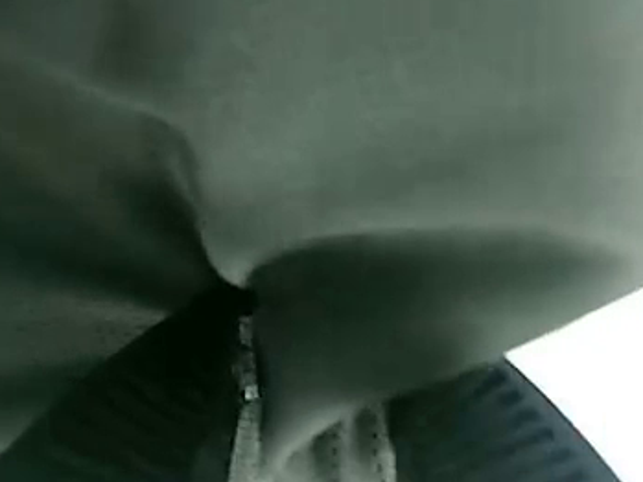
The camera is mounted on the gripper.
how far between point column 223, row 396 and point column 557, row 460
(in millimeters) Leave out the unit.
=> 40
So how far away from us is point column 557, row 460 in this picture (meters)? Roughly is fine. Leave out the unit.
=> 0.09
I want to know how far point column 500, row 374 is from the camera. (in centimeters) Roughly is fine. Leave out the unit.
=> 11
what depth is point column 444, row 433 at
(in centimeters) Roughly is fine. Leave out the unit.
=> 10
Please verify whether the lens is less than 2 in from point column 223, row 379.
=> Nope
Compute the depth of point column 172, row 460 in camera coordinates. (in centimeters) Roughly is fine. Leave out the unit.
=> 9
